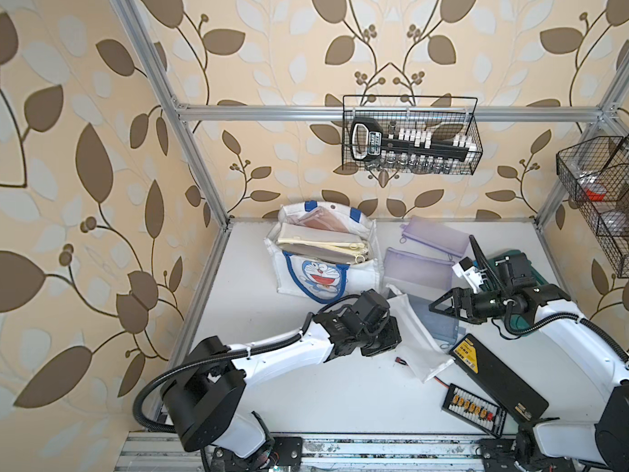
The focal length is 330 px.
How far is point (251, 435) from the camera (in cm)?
60.5
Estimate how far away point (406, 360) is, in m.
0.803
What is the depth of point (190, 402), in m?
0.452
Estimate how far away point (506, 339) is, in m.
0.691
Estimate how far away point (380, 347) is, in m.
0.741
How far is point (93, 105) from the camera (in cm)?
68.6
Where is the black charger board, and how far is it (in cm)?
(488, 416), 79.4 cm
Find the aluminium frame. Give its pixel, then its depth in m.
(317, 457), 0.762 m
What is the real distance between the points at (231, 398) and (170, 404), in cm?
10.5
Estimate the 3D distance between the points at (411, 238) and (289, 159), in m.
0.489
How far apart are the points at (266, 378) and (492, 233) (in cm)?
98.7
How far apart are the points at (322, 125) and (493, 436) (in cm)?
93.4
